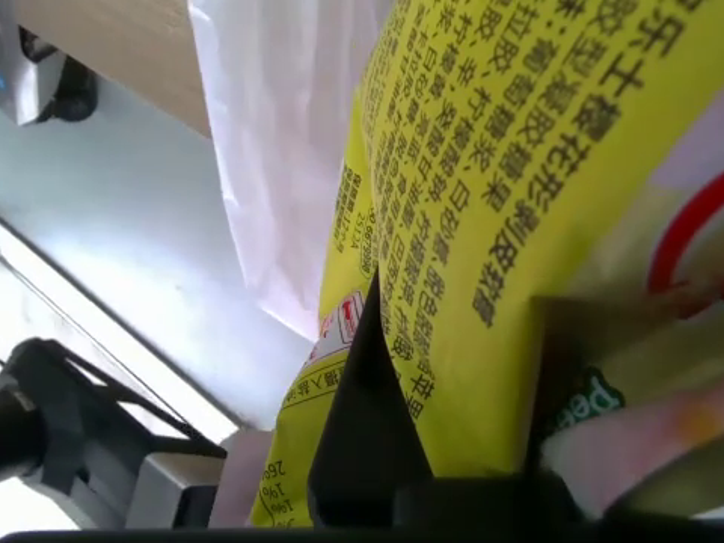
Please compare the spot at pixel x=65, y=190 and the spot at pixel x=0, y=68 and say which is nearer to the camera.
Between the spot at pixel x=65, y=190 and the spot at pixel x=0, y=68, the one more in the foreground is the spot at pixel x=0, y=68.
the camera and the spot at pixel x=141, y=83 more than 0.2 m apart?
yes
quick q: the spot at pixel x=272, y=55 under 0.1 m from the cam?
no
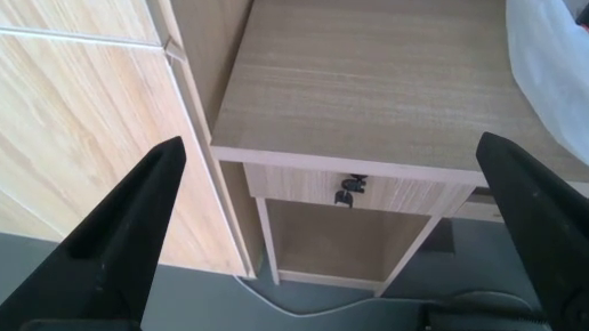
the camera and the spot at pixel x=3, y=2 more than 0.64 m apart?
no
quick q: the spot at pixel x=253, y=295 under 2 m from the cam?
yes
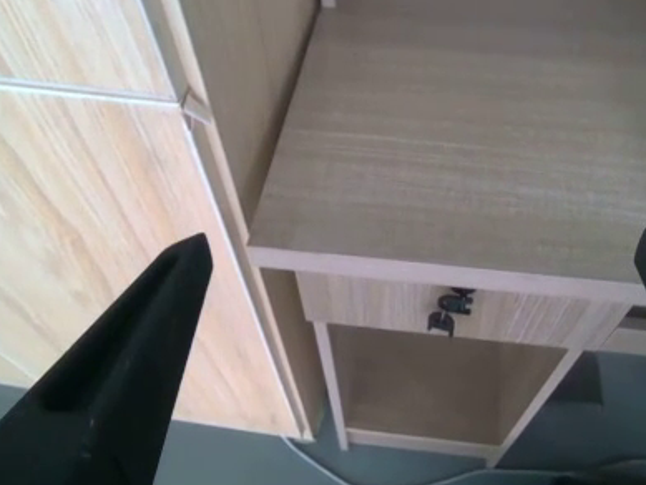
the camera and the spot at pixel x=308, y=34 more than 0.3 m apart?
yes
quick q: the spot at pixel x=606, y=381 under 2 m from the cam?
yes
